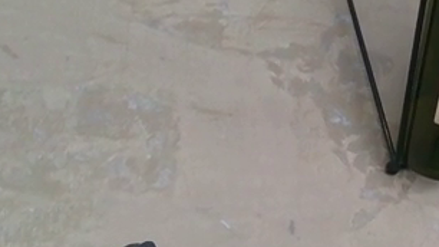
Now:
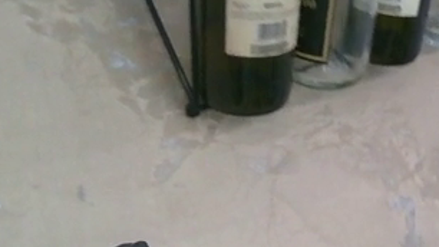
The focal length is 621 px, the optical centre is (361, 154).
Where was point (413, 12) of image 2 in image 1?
out of view
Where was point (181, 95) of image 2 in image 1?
[384, 154]
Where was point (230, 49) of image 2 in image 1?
[438, 119]
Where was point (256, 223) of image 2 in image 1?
out of view
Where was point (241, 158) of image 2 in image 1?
[427, 218]
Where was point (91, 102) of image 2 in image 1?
[310, 150]
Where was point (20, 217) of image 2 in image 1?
[244, 238]
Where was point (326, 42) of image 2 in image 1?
out of view
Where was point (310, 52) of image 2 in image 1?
out of view
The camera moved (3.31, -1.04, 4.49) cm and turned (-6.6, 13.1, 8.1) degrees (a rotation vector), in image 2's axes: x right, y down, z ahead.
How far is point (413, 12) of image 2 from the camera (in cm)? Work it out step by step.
Same point in image 1: out of view, so can't triangulate
Depth by eye ≈ 55.4 cm
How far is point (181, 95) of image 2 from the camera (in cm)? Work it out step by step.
Same point in image 1: (384, 154)
Lens distortion: small
Corrected for the turn = (384, 154) rotated by (6.6, -13.1, -8.1) degrees = (235, 88)
Shift in x = 235 - 181 = 54 px
Pixels from centre = 235 - 361 = -126 px
Depth = (focal length · move right - pixels from centre · move ahead) / shift = (621 · 3.31 - (-126) · 4.49) / 54 = (2055.51 - (-565.74)) / 54 = 2621.25 / 54 = 48.5 cm
